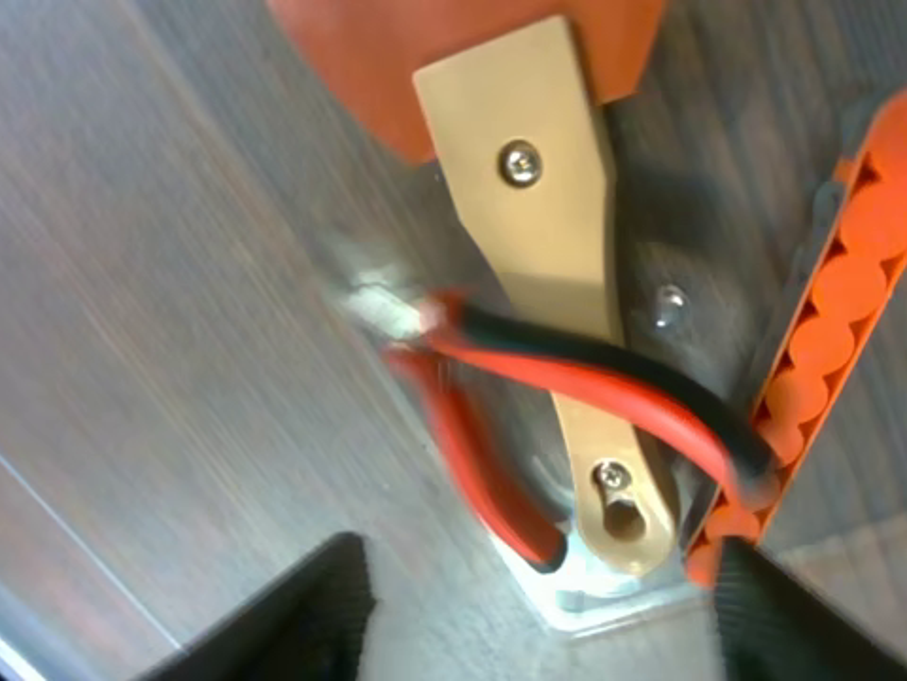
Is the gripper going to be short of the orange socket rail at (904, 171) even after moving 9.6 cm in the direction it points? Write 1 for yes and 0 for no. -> 0
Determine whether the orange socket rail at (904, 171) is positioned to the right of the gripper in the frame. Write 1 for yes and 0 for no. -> 1
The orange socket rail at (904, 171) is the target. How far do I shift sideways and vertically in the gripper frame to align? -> right 7.1 cm and up 5.2 cm
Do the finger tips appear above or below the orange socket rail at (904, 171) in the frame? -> below
